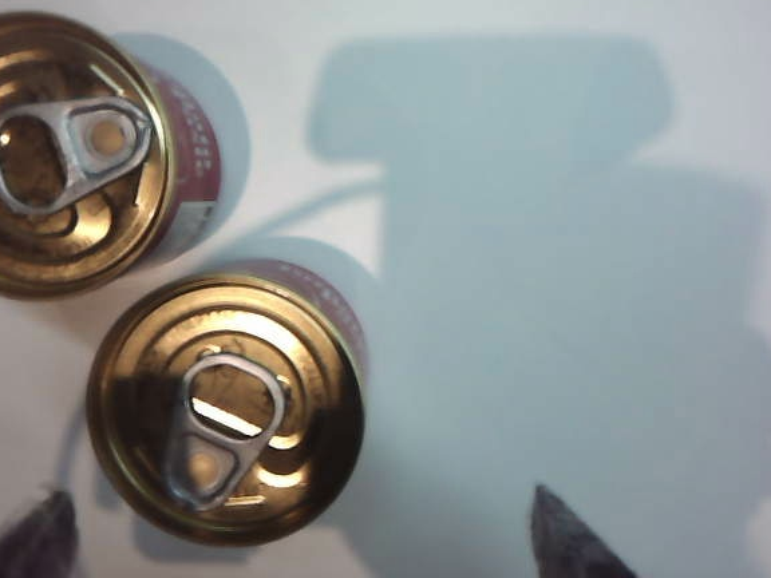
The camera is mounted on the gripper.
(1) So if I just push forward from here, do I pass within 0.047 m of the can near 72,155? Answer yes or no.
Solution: no
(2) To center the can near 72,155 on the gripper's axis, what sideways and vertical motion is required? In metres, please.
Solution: left by 0.05 m / up by 0.04 m
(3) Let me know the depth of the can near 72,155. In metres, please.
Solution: 0.12 m
